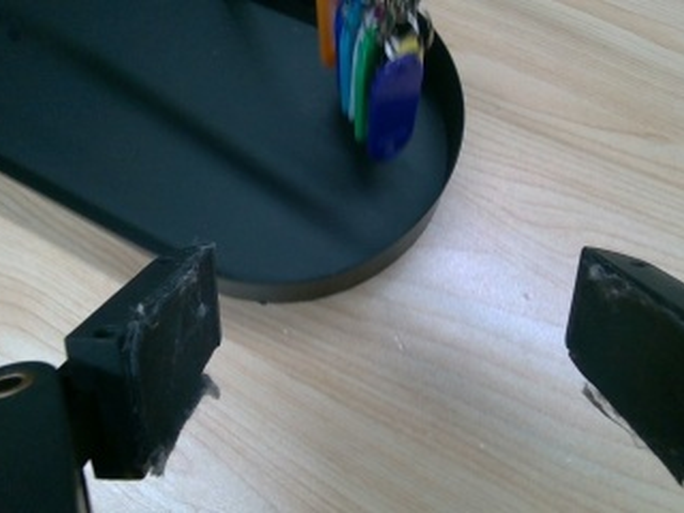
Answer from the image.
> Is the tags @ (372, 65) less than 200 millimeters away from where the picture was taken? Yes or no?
Yes.
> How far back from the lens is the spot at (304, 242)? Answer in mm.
The camera is 201 millimeters from the spot at (304, 242).
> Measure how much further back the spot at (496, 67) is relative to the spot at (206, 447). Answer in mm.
The spot at (496, 67) sits 56 millimeters further back.
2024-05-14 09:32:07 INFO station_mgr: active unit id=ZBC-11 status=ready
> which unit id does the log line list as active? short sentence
The active unit id is ZBC-11.
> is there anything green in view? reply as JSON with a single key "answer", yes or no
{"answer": "yes"}
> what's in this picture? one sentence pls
A black tray with rounded ends sits on a light wood-grain surface, with a bunch of colorful plastic tags over it and two dark gripper fingers at the left and right edges.
